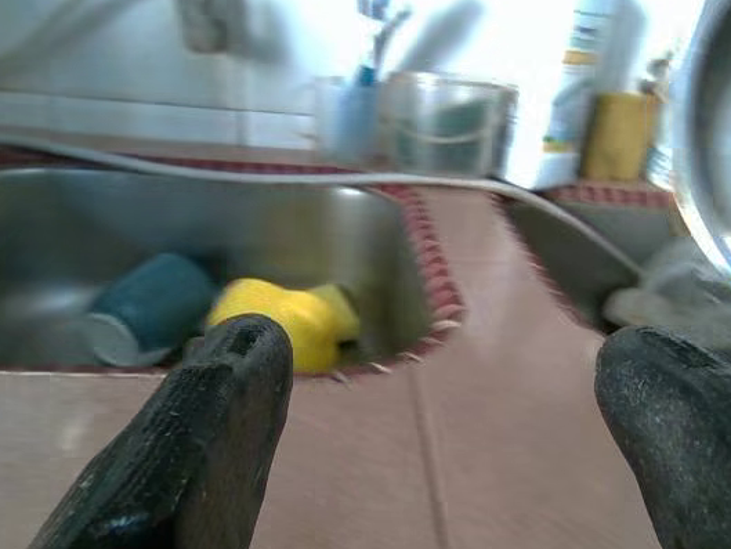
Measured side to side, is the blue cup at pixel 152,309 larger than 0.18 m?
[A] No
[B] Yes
A
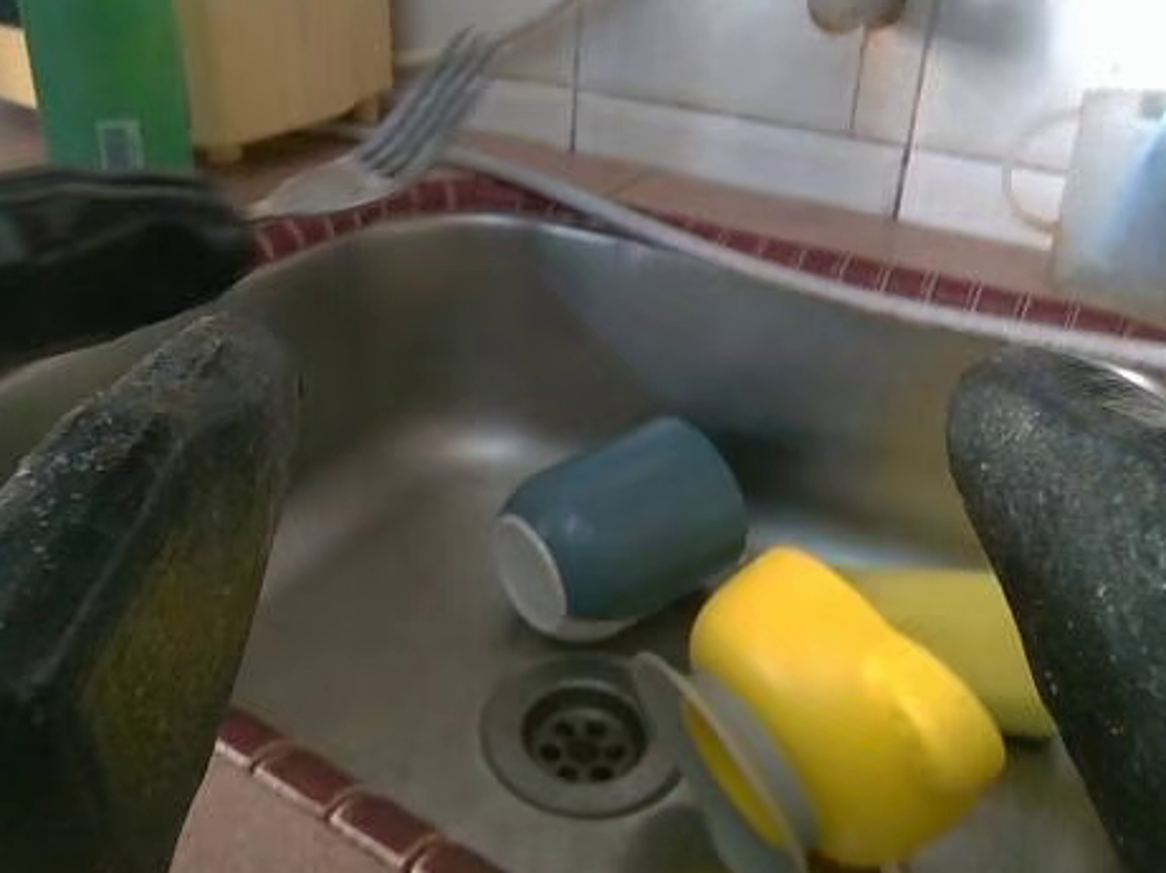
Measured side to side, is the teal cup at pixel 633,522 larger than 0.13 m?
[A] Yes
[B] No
B
